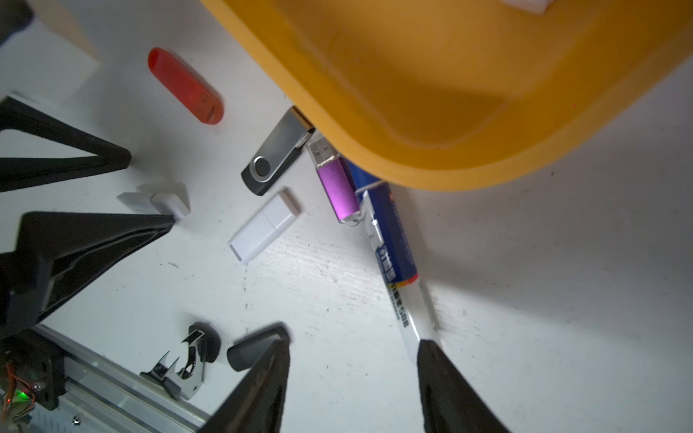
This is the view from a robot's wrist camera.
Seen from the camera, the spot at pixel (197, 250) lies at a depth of 7.4 inches.
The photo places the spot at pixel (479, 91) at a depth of 4.7 inches.
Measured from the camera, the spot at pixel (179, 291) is 7.8 inches away.
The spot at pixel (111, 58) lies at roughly 7.1 inches from the camera.
